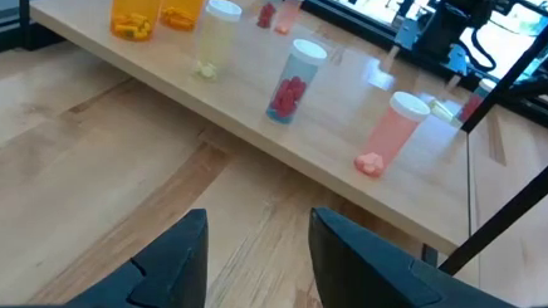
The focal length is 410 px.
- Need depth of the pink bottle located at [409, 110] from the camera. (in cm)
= 26.7
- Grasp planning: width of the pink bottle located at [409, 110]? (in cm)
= 2.3
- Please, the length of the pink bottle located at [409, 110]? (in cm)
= 6.5
